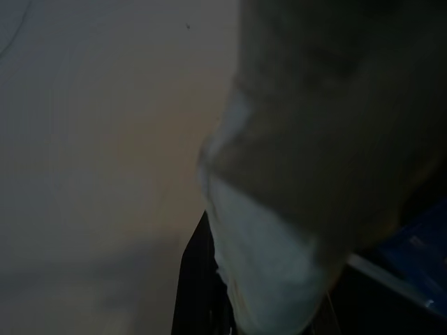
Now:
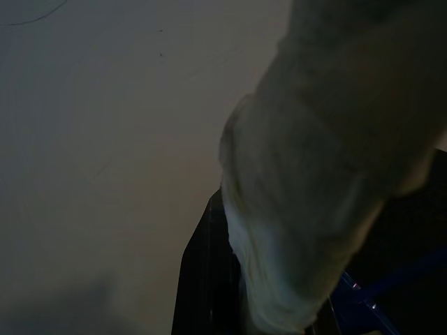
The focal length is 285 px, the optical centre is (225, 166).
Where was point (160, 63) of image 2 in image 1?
[207, 42]
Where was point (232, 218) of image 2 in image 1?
moved
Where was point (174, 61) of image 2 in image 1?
[225, 30]
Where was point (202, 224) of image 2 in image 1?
on the gripper
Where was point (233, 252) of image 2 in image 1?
on the gripper
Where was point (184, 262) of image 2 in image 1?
on the gripper
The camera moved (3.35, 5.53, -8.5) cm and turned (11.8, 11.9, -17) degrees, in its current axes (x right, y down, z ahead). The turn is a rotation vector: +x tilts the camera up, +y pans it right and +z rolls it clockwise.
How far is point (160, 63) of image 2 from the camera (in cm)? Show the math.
Match in image 1: (207, 42)
Lens distortion: small
Without the rotation = (207, 42) rotated by (-11.8, -11.9, 17) degrees = (177, 96)
Parallax in y = 96 - 63 = 33 px
Pixels from centre = 96 - 166 = -70 px
Depth = (focal length * move down - pixels from centre * move ahead) / parallax = (285 * 5.53 - (-70) * (-8.5)) / 33 = (1576.05 - 595) / 33 = 981.05 / 33 = 29.7 cm
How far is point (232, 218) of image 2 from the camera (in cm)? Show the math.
Match in image 1: it moved, so can't triangulate
Depth: about 6.6 cm
